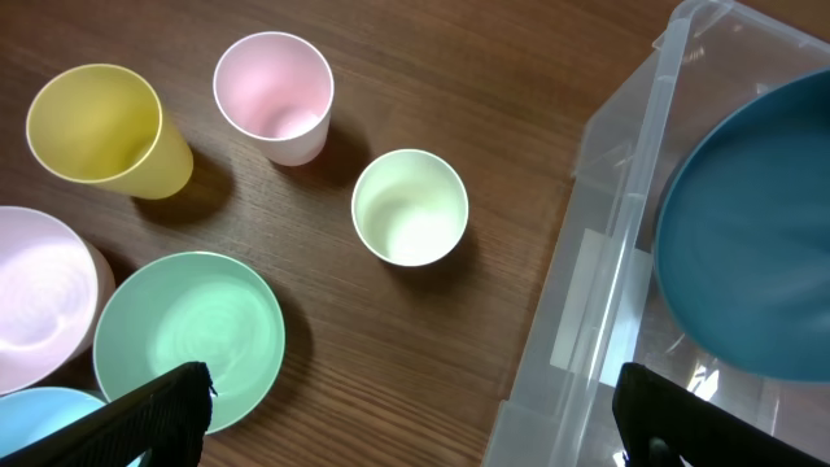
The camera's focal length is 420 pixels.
| hand move to the container seen at [728, 53] | right 0.234 m / up 0.057 m / forward 0.268 m |
| gripper tip distance to the pale pink bowl seen at [56, 274] | 0.346 m |
| the blue bowl seen at [742, 244] left-right relation to gripper | right |
| camera depth of the blue bowl seen at [742, 244] | 0.312 m |
| claw tip to the yellow cup distance | 0.329 m |
